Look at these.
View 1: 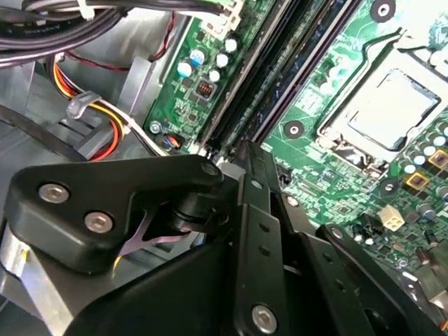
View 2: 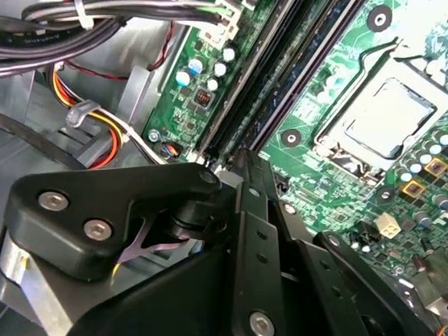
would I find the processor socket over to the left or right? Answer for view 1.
right
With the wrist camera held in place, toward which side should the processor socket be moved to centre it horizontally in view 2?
left
